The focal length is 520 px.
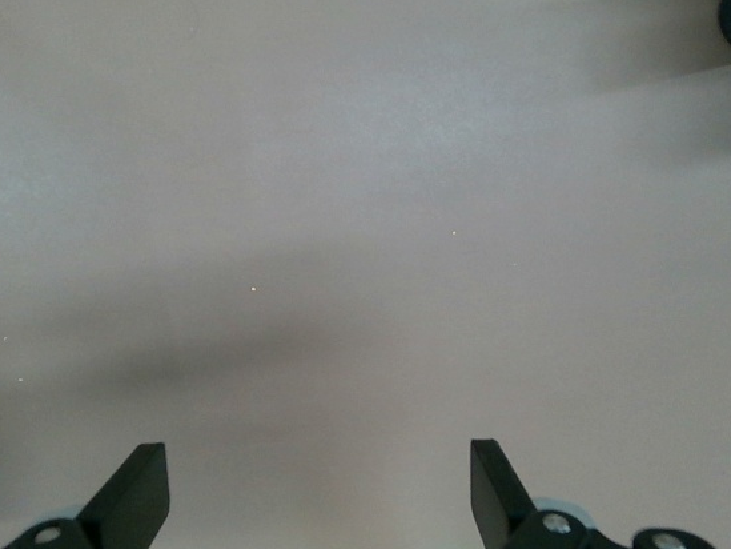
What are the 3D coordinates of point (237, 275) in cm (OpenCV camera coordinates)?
(-15.2, 0.1, 61.1)

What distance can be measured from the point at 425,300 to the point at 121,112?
41.3cm

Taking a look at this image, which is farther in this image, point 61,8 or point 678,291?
point 678,291

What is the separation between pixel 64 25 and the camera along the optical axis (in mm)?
555

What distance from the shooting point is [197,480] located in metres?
0.657

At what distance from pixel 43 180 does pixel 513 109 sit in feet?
1.800

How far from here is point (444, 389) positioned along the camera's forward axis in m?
0.643

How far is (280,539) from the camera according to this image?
2.215ft

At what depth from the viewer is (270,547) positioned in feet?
2.221

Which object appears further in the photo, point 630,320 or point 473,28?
point 630,320

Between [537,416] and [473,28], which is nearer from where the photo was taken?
[473,28]

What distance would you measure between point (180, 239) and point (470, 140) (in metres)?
0.357

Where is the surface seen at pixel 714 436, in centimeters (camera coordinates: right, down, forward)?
(44.3, 20.5, 66.3)

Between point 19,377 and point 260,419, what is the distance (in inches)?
11.94

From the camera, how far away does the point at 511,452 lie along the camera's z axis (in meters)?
0.660

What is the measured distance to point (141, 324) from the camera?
0.619 metres

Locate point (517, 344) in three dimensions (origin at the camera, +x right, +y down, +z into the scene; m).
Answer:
(0.185, 0.085, 0.635)

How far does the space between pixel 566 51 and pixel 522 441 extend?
1.541 ft

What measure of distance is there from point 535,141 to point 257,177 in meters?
0.323

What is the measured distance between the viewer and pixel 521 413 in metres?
0.651

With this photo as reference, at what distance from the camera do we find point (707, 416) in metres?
0.658
